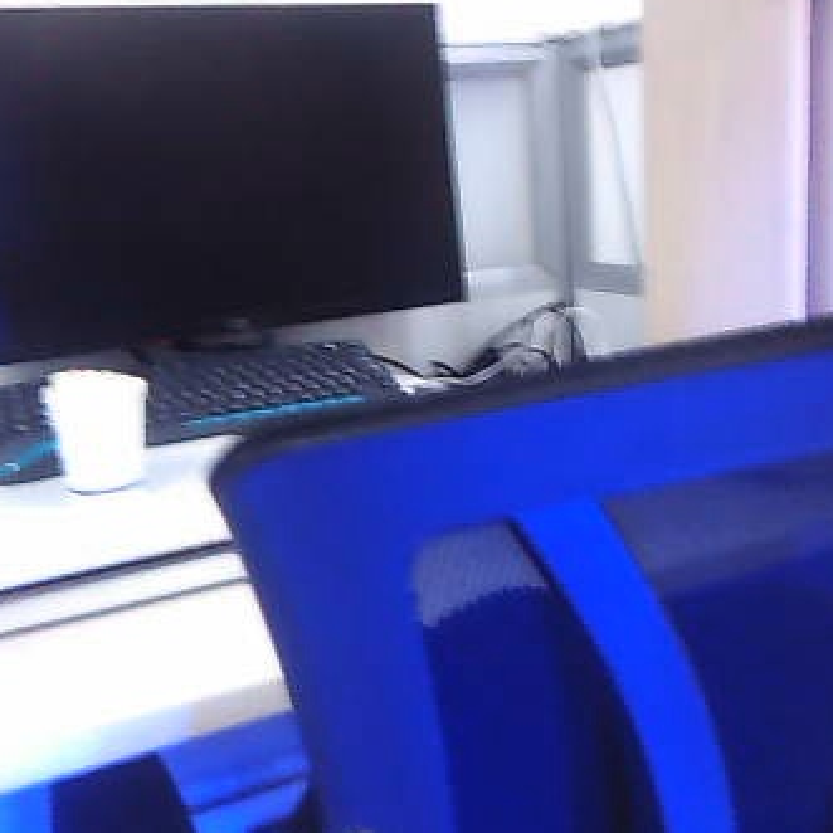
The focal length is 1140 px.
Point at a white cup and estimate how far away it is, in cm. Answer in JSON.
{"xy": [96, 426], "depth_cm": 92.4}
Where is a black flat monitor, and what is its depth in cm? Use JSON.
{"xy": [177, 174], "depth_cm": 121.5}
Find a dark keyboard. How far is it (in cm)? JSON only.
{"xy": [187, 398], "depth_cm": 115.9}
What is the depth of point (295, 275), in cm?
128.5
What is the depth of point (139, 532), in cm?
87.4
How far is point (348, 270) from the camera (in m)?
1.31
